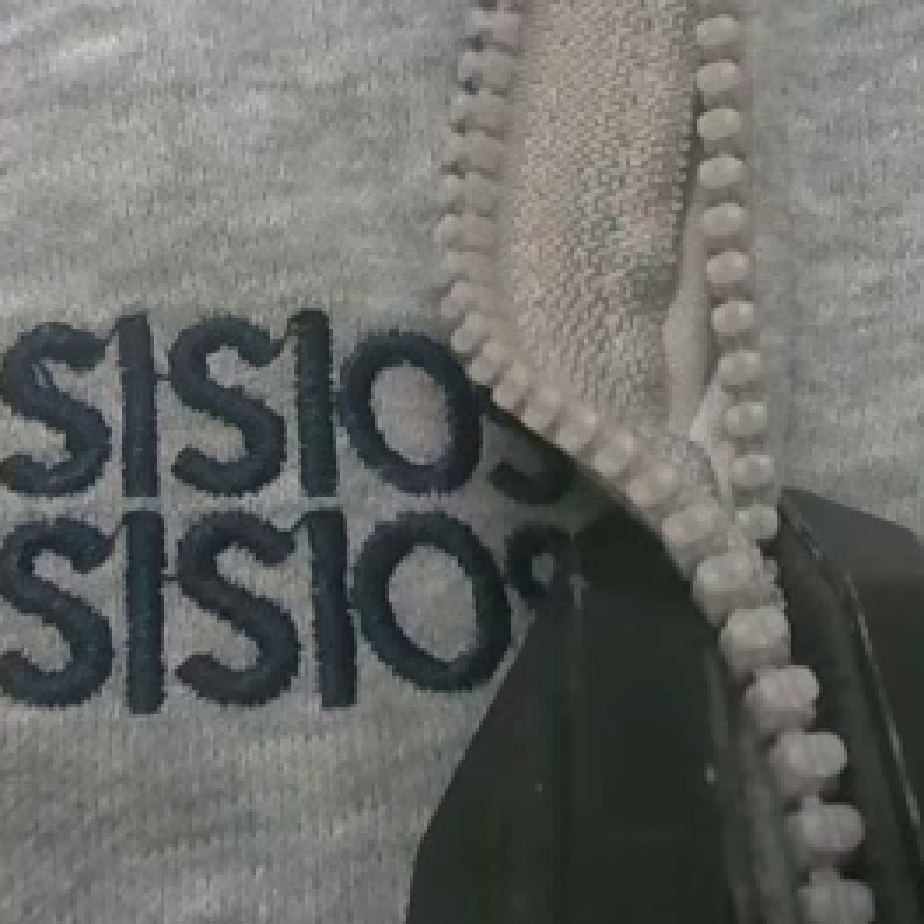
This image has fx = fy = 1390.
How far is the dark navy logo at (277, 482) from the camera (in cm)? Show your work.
True span ≈ 2.7 cm
Edges: (275, 334), (282, 695)
Span in the image = √((282 − 275)² + (695 − 334)²) = 361 px
Distance = focal length × true span / span in the image = 1390 × 2.7 / 361 = 10.4 cm
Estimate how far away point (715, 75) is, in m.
0.11
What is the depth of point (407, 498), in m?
0.10
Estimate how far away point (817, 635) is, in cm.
7.6
